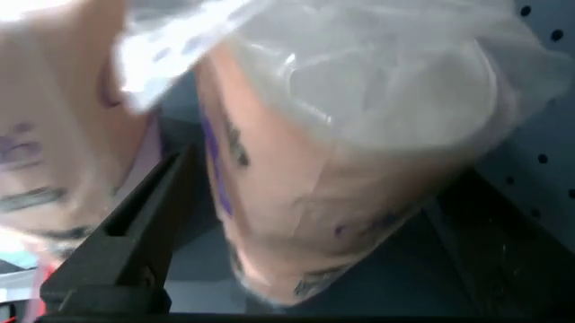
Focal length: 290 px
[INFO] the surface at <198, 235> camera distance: 222 millimetres.
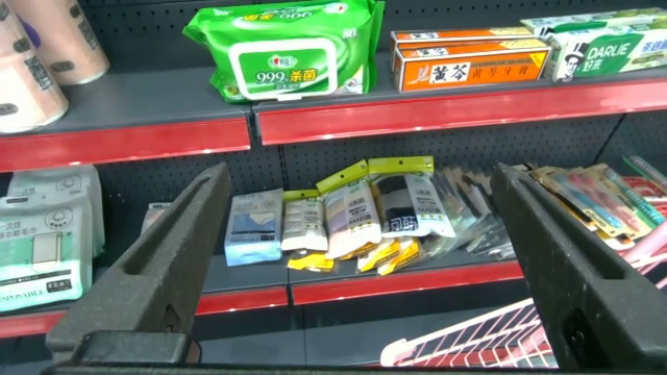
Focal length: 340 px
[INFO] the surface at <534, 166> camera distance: 964 millimetres.
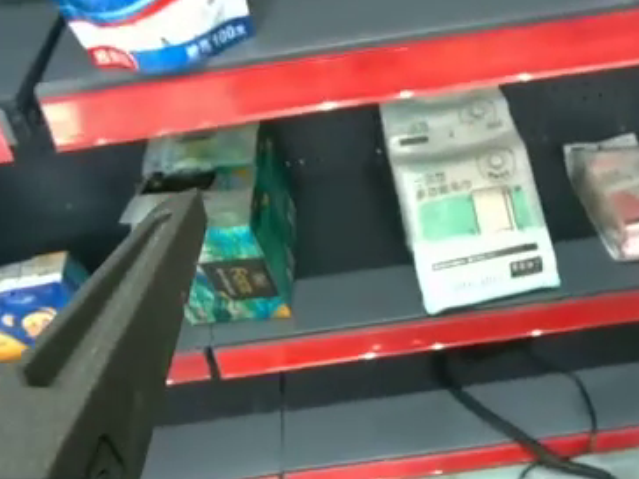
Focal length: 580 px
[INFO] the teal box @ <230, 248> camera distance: 631 millimetres.
